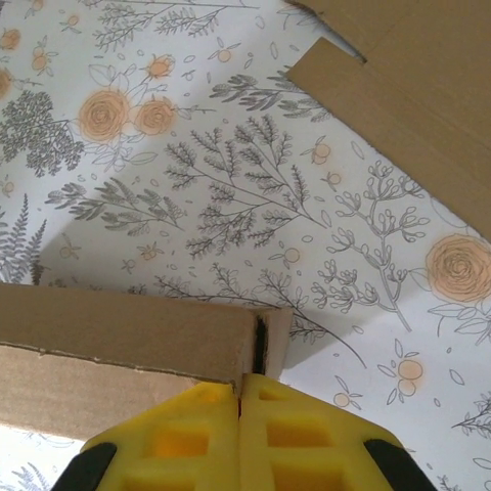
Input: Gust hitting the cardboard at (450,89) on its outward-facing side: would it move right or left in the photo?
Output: Left.
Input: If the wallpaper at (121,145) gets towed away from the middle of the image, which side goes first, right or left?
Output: Left.
